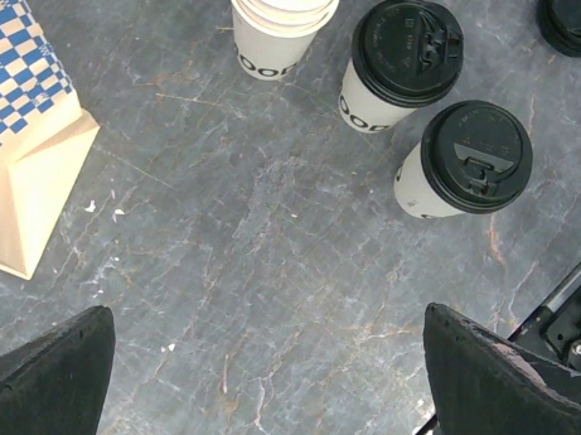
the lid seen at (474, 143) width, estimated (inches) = 3.4
